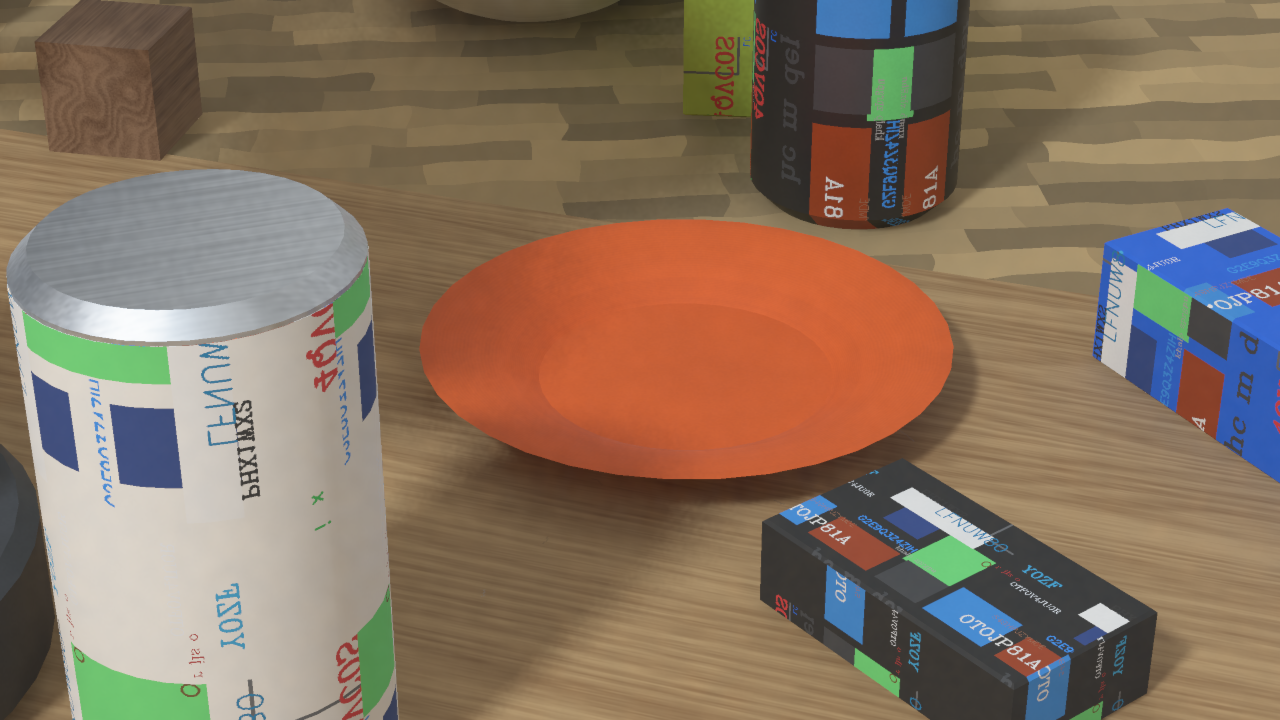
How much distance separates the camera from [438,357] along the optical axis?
61.2 centimetres

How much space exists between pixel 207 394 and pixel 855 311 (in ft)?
0.873

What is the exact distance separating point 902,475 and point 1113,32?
35.4cm

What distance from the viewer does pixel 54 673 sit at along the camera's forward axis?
0.519 metres

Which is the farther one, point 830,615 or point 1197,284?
point 1197,284

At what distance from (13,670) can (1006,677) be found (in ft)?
0.684

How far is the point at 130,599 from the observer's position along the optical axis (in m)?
0.437

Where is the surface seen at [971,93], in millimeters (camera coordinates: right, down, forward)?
(113, -91, 801)

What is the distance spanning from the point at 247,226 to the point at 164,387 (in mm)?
40

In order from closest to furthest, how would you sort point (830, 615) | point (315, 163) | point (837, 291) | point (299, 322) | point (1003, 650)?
1. point (299, 322)
2. point (1003, 650)
3. point (830, 615)
4. point (837, 291)
5. point (315, 163)

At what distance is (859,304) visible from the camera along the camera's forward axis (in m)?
0.644

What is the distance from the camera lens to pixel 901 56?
2.226ft

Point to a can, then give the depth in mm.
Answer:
(208, 449), 419 mm

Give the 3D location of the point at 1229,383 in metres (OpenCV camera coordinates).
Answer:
(0.148, 0.006, 0.593)

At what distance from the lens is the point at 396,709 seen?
0.487 m

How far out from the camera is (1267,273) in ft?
1.991

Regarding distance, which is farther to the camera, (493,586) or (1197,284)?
(1197,284)

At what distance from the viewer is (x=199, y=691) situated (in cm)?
44.5

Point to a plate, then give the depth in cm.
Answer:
(686, 349), 63.7 cm
